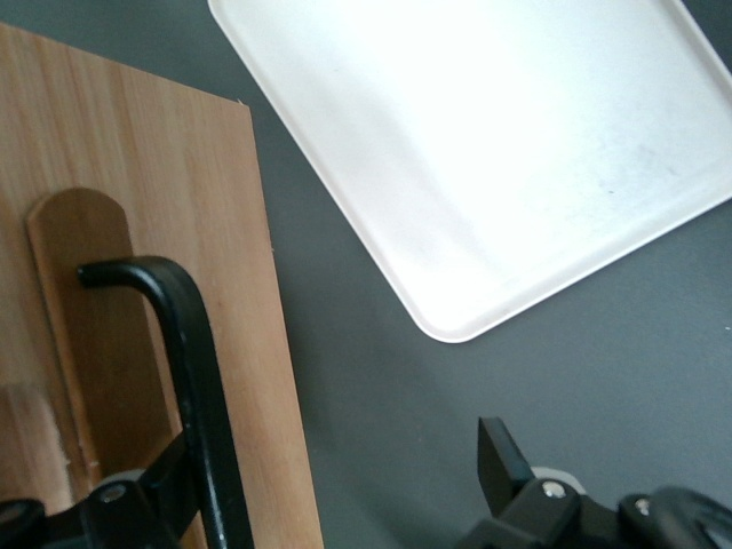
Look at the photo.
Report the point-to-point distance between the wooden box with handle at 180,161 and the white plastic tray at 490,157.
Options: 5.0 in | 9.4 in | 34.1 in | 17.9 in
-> 9.4 in
